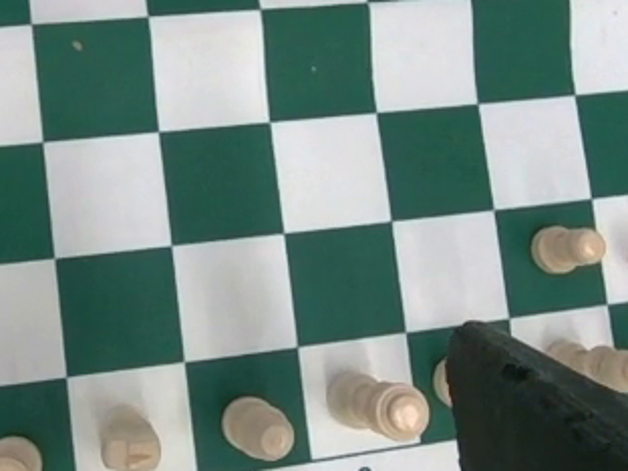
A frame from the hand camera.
For the log: distance between the spot at (x=202, y=55) and the board near (x=319, y=49) (cm)?
About 3.9 cm.
The spot at (x=216, y=218) and the spot at (x=274, y=107): distance (cm)?
roughly 4.2 cm
How far does the camera sit from the spot at (x=558, y=220) (cm)?
It's roughly 31.1 cm from the lens.
How far does the camera sit from the spot at (x=294, y=343) (cm)?
The spot at (x=294, y=343) sits about 28.2 cm away.
Is the spot at (x=546, y=310) nearer than 70 cm to the camera or not?
Yes
How far is the board near (x=319, y=49) from me, looking through this camera (cm)?
It's roughly 29.2 cm from the lens.
